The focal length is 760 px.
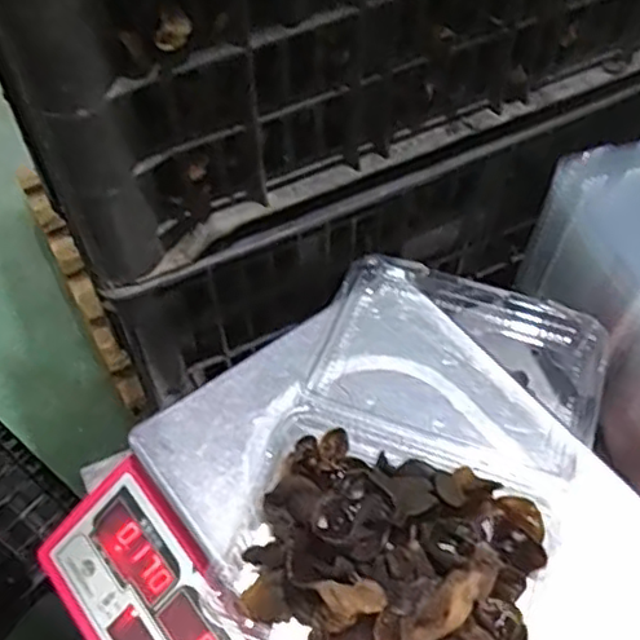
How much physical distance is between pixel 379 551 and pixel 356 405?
0.105m

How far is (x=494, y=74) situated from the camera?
0.466 meters

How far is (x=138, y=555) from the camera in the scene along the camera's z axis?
0.469 m

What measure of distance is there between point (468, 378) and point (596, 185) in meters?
0.178

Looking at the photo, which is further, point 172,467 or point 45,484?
point 45,484

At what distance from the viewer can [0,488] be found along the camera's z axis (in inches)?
29.67

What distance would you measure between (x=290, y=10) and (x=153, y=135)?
0.087m

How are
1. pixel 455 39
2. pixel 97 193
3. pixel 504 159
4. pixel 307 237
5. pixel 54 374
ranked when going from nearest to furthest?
pixel 97 193 < pixel 455 39 < pixel 307 237 < pixel 504 159 < pixel 54 374

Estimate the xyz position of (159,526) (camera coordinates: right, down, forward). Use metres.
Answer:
(-0.100, 0.130, 0.469)

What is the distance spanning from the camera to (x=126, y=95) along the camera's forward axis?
1.130 ft

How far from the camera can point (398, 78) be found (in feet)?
1.392

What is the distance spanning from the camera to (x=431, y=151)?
18.69 inches

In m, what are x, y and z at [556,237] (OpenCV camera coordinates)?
(0.171, -0.059, 0.551)

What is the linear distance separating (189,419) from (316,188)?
163 mm

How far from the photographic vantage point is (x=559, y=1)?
444 millimetres

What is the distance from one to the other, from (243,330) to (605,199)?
27.9 centimetres

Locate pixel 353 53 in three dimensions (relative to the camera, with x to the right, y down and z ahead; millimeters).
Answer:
(17, -137, 396)

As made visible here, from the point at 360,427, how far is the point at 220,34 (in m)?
0.233

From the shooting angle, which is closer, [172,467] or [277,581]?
[277,581]

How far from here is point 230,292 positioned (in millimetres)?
494

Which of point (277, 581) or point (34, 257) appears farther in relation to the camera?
point (34, 257)

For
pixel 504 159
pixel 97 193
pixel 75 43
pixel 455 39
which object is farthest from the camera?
pixel 504 159

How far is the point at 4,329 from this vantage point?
5.043 ft
